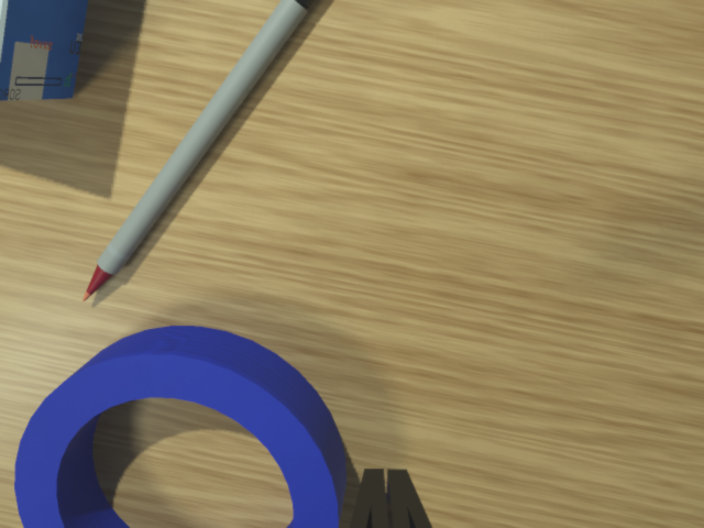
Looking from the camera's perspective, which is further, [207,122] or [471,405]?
[471,405]

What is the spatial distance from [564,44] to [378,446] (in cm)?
13.6

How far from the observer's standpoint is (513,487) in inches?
8.58

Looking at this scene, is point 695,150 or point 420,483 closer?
point 695,150

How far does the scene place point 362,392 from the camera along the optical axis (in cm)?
21.4

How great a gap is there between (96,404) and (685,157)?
0.611 ft

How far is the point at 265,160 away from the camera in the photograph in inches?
7.77

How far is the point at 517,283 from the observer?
7.86 inches

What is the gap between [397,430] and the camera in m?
0.216

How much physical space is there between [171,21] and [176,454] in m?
0.142

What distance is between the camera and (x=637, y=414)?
20.7 centimetres

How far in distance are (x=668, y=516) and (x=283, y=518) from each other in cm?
12.9

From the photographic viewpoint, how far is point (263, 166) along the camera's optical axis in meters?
0.198

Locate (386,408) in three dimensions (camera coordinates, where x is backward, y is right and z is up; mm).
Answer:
(-215, 11, -47)

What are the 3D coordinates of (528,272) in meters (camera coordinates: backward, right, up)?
(-0.198, 0.053, -0.002)

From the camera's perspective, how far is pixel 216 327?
213 mm

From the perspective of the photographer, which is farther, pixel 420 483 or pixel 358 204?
pixel 420 483
